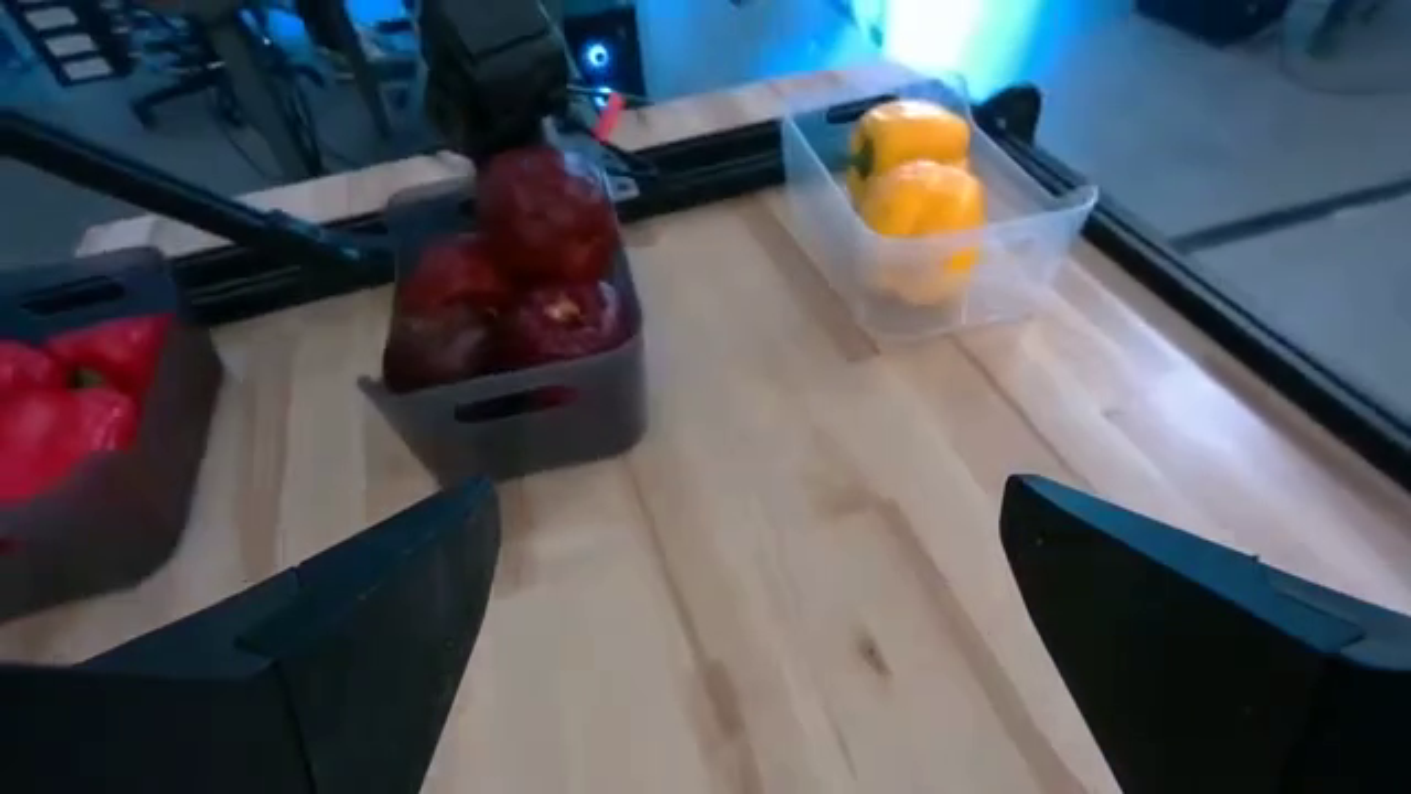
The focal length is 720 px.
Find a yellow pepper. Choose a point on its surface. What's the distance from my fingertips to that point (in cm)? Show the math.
Where the fingertips would meet: at (776, 520), depth ≈ 10.9 cm
Yellow pepper: at (909, 131), depth ≈ 45.9 cm
Forward = object depth − fingertip depth = 45.9 − 10.9 = 35.0 cm
Right of the fingertips ≈ 12.0 cm
Down from the fingertips ≈ -19.0 cm
Total distance = √(forward² + right² + down²) = √(35.0² + 12.0² + (-19.0)²) = 41.6 cm
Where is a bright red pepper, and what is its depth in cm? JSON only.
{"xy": [47, 373], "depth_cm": 37.8}
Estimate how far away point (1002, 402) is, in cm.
40.2
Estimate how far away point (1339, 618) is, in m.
0.064
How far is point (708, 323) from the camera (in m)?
0.469
